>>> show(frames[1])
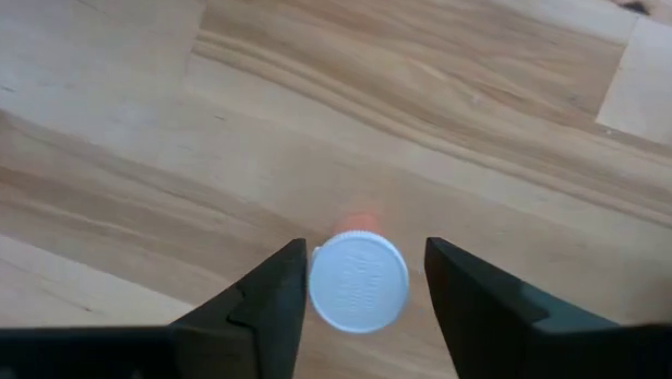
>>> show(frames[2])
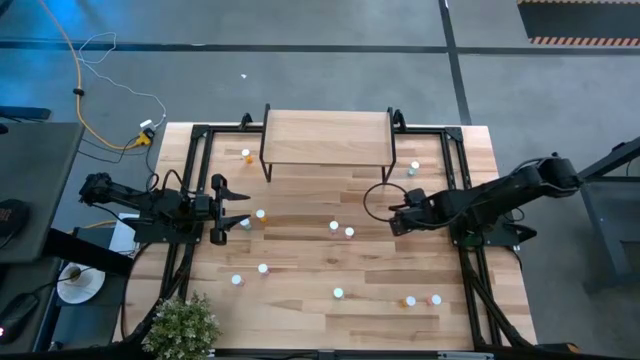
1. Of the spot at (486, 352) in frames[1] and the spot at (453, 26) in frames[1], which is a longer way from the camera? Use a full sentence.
Comparing how far the spot at (486, 352) in frames[1] and the spot at (453, 26) in frames[1] are from the camera, the farther is the spot at (453, 26) in frames[1].
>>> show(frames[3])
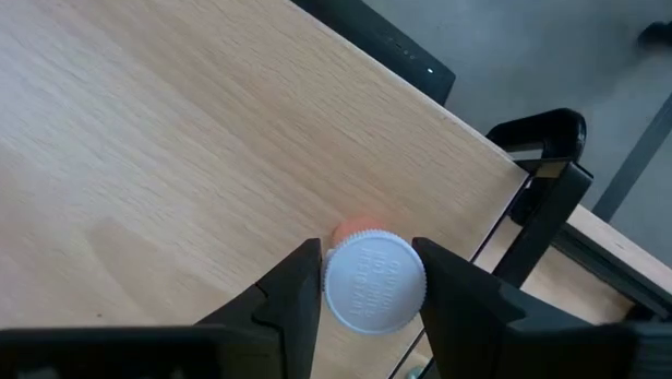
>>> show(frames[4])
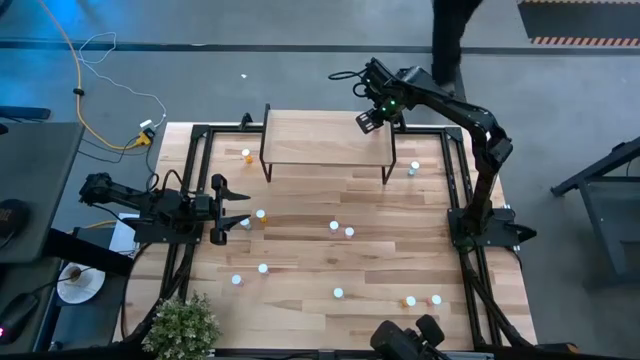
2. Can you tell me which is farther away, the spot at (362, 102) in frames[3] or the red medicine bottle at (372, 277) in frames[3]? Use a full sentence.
Comparing how far the spot at (362, 102) in frames[3] and the red medicine bottle at (372, 277) in frames[3] are from the camera, the farther is the spot at (362, 102) in frames[3].
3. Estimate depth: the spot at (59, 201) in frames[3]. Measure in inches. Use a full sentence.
From the look of it, the spot at (59, 201) in frames[3] is 5.7 in from the camera.
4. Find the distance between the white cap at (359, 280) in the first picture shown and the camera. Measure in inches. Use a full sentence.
In camera coordinates, the white cap at (359, 280) in the first picture shown has a depth of 3.5 in.
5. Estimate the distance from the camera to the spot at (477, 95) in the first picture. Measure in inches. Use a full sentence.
The camera depth at the spot at (477, 95) in the first picture is 5.8 in.
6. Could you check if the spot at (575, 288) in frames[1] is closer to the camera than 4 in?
nope
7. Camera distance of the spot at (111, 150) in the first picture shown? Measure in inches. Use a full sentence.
The depth of the spot at (111, 150) in the first picture shown is 6.2 in.
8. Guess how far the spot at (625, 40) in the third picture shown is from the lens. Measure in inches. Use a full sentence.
The distance from the camera to the spot at (625, 40) in the third picture shown is 43.7 in.
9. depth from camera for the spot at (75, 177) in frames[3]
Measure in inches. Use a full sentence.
Relative to the camera, the spot at (75, 177) in frames[3] sits at a depth of 5.7 in.
